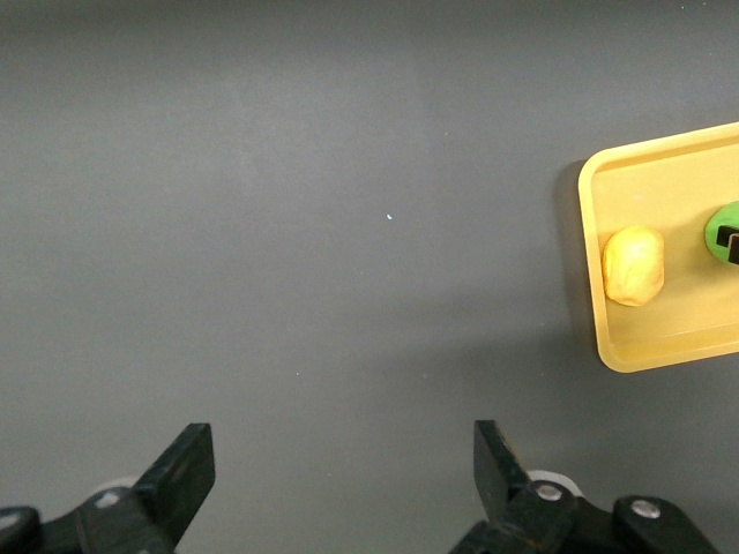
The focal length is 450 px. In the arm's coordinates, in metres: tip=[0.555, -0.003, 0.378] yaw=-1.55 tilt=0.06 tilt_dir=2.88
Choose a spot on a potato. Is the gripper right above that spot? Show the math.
Potato: pixel (635, 251)
Going straight down, the gripper lands at: (369, 288)
Error right in the picture ~ 0.292 m
Error up in the picture ~ 0.045 m
Picture right, in the arm's axes = (cos(yaw), sin(yaw)) = (cos(-1.55), sin(-1.55)) = (0.021, -1.000)
Picture up, in the arm's axes = (-sin(yaw), cos(yaw)) = (1.000, 0.021)
Move = error right * picture right + error up * picture up = 0.292 * (0.021, -1.000) + 0.045 * (1.000, 0.021) = (0.051, -0.291) m
New position = tip + move = (0.555, -0.003) + (0.051, -0.291) = (0.606, -0.294) m
Length of the move = sqrt(0.051**2 + (-0.291)**2) = 0.295 m
Lined up (within 0.02 m)? 0.295 >= 0.02, so no
